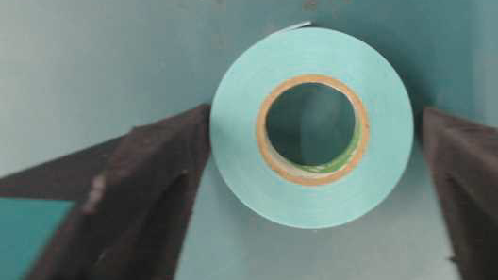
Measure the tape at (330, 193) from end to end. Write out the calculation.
Physical size ≈ 5.5 cm
Opposite edges: (210, 128), (412, 128)
Apparent size = 412 − 210 = 202 px
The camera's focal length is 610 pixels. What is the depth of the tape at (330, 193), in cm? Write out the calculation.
Distance from the camera = focal length × physical size / apparent size = 610 × 5.5 / 202 = 16.6 cm
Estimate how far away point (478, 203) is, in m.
0.12
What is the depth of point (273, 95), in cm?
16.5
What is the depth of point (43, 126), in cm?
17.7
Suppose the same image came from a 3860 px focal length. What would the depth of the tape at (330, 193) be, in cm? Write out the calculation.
Distance from the camera = focal length × physical size / apparent size = 3860 × 5.5 / 202 = 105.1 cm
